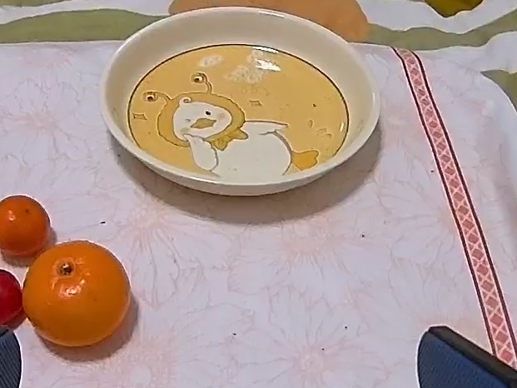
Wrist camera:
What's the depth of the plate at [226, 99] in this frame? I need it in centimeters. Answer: 46.8
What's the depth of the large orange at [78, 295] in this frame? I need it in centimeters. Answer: 31.4
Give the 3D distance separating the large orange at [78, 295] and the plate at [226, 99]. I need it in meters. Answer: 0.212
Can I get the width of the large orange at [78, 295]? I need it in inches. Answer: 2.3
